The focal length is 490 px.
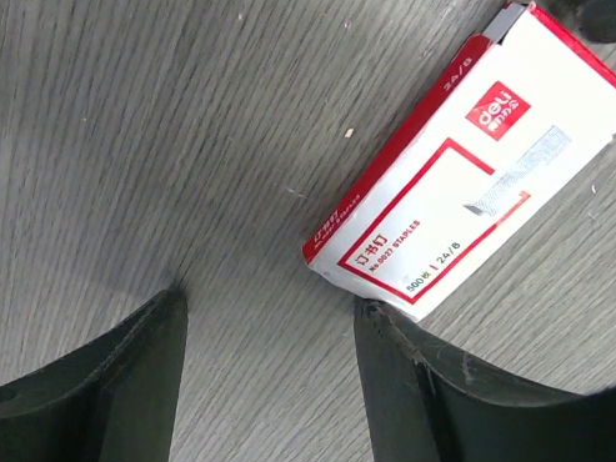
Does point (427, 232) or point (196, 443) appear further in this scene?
point (196, 443)

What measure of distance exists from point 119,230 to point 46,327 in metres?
0.049

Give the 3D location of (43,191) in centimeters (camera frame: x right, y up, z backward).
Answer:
(-7.1, 1.1, -12.7)

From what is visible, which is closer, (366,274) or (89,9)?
(89,9)

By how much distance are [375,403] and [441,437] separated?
1.84 inches

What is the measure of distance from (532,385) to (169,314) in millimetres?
82

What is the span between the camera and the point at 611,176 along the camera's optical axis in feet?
0.434

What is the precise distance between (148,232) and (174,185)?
0.018 metres

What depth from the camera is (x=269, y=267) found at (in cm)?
14.4

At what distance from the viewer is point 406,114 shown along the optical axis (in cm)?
12.1

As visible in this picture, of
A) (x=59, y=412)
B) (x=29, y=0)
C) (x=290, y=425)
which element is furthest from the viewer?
(x=290, y=425)

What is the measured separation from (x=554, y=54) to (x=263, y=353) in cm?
11.7

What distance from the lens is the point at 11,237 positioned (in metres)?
0.134

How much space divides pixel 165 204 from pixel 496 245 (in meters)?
0.087

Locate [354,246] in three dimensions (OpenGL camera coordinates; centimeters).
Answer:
(1.2, -0.4, -12.7)

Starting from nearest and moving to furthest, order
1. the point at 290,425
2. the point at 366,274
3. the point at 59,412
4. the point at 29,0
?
the point at 59,412, the point at 29,0, the point at 366,274, the point at 290,425

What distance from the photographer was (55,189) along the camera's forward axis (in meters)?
0.127

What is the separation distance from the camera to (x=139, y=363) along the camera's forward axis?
0.094 metres

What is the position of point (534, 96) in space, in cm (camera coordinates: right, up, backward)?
(4.8, 2.8, -10.7)

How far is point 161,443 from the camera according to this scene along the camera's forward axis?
11.4cm

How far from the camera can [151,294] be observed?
0.483ft

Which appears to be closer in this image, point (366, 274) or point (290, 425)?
point (366, 274)

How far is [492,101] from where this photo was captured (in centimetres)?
10.7
